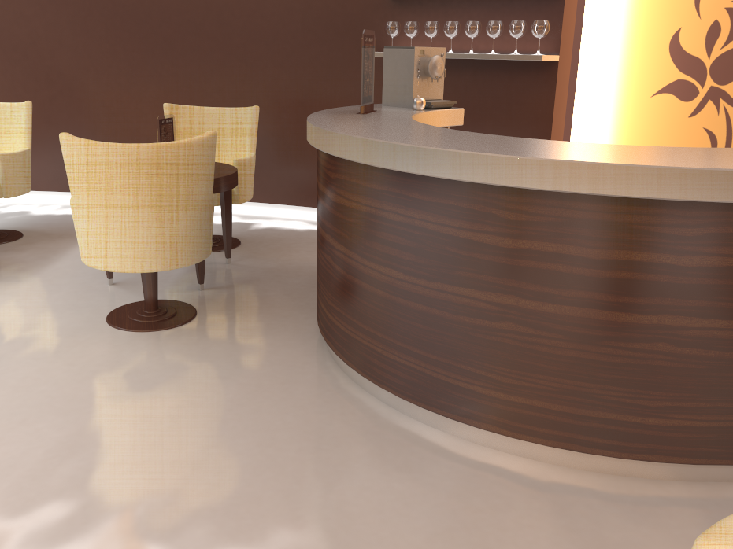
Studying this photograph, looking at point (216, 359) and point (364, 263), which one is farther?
point (216, 359)

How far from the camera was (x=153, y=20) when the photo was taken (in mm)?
5923

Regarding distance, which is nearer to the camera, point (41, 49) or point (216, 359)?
point (216, 359)

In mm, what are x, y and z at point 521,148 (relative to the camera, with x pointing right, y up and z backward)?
(529, 432, -2388)

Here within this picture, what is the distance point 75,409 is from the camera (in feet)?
9.22

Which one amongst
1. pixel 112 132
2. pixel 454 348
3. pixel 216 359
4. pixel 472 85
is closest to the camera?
pixel 454 348

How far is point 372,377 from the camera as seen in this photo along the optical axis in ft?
9.53

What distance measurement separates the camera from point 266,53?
19.0 feet

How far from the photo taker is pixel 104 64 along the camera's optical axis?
6.09m

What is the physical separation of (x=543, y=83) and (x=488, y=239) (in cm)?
288

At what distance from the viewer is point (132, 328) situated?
361 centimetres

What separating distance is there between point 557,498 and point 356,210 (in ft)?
4.26

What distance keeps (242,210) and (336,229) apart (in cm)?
353

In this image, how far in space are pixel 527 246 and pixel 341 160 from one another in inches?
36.7

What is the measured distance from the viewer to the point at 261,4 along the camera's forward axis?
18.7ft

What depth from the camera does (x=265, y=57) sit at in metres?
5.82

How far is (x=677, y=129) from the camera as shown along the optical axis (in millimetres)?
5011

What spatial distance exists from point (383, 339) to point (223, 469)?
31.3 inches

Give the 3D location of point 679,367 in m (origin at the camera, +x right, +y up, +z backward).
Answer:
(1.02, -0.30, -2.29)

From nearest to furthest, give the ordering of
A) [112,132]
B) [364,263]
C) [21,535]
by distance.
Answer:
[21,535] < [364,263] < [112,132]

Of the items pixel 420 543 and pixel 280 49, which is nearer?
pixel 420 543

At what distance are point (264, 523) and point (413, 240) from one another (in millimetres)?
1099

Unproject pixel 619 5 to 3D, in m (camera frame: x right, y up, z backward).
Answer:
(1.87, 1.99, -5.17)
